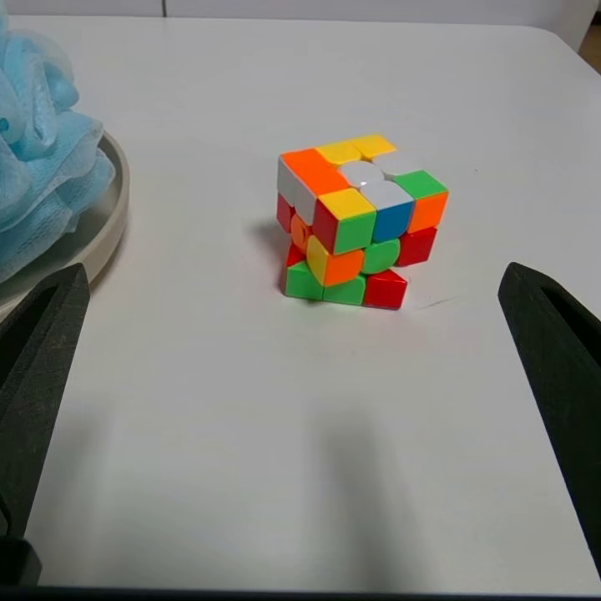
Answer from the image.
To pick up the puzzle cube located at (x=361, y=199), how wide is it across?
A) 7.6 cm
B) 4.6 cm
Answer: A) 7.6 cm
